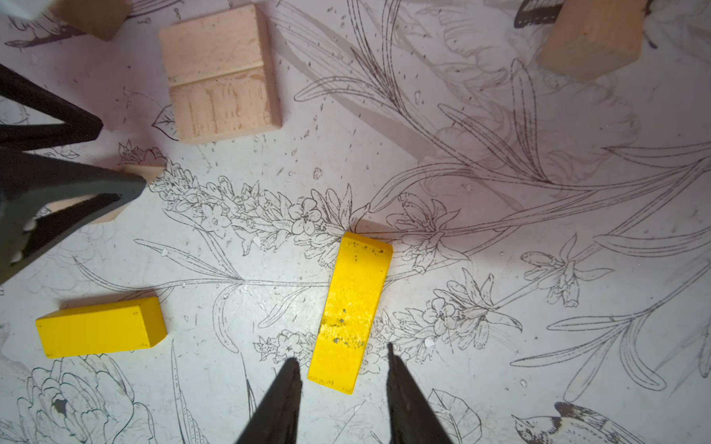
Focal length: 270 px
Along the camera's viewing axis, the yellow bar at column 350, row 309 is 15.7 centimeters out.
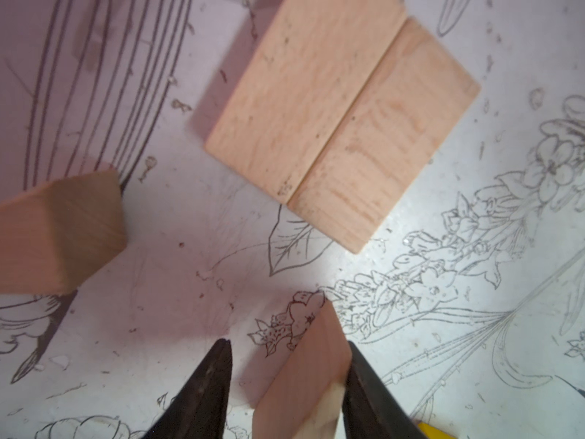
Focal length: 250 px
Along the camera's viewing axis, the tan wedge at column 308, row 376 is 9.2 centimeters out.
